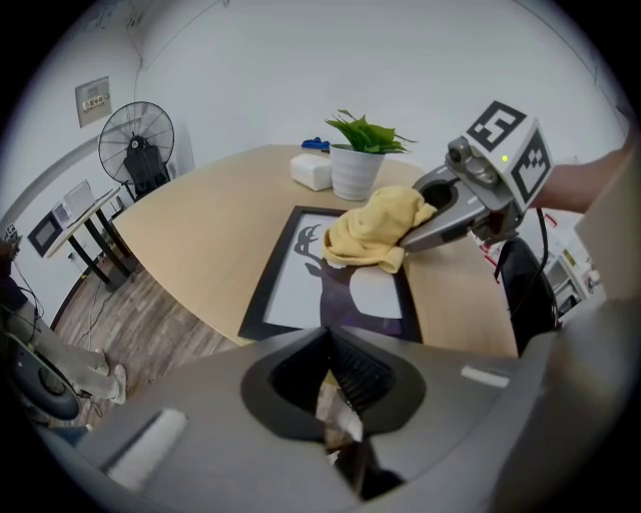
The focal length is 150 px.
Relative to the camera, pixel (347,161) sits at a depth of 23.1 centimetres.
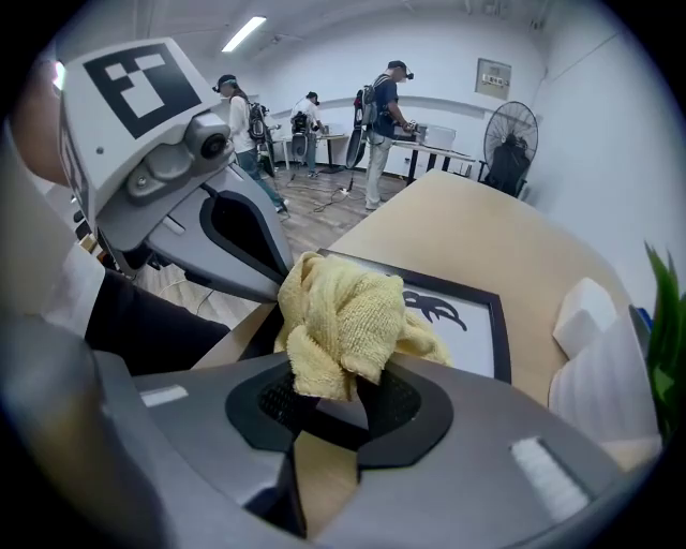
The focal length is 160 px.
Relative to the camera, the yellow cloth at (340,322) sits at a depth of 7.4 centimetres.
